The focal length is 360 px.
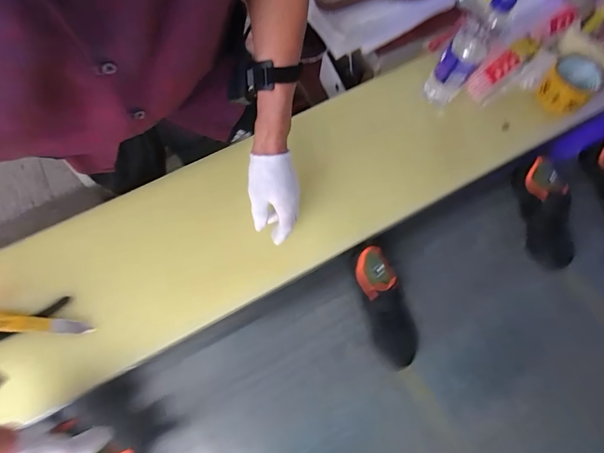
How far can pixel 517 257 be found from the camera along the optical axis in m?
0.68

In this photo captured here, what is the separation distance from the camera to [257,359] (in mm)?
630

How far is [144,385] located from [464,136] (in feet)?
2.41

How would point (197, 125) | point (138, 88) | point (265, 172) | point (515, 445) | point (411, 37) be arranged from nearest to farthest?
point (138, 88)
point (265, 172)
point (197, 125)
point (515, 445)
point (411, 37)

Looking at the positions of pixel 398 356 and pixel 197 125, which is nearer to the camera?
pixel 197 125

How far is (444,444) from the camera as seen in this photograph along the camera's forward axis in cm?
59.0

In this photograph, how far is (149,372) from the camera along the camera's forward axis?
1.995 feet

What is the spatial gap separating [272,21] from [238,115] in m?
0.18

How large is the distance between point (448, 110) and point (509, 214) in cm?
22.5

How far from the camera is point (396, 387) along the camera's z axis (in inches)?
23.93

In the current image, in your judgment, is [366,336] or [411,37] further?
[411,37]

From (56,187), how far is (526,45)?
1563 mm

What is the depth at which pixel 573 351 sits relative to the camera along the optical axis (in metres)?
0.63

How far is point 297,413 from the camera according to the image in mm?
593

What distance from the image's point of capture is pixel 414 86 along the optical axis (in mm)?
721

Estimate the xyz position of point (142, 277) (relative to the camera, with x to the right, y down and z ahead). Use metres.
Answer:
(-0.310, 0.097, 0.674)

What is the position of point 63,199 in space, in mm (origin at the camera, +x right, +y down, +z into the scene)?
(-873, -100, 1234)

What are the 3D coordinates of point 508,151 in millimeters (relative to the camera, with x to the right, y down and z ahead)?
(379, -142, 700)

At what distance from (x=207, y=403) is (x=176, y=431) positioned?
0.06m

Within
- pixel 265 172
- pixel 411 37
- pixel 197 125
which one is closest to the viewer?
pixel 265 172

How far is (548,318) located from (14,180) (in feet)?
5.59

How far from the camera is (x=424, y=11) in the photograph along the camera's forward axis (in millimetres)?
730
